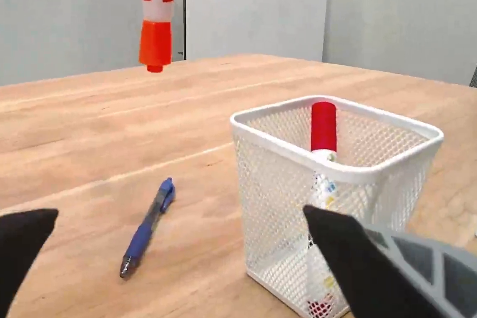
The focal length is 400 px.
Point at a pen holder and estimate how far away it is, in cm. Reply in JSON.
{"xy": [267, 167], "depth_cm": 22.0}
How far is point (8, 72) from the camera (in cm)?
195.8
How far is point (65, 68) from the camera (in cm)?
211.5
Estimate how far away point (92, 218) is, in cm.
33.8
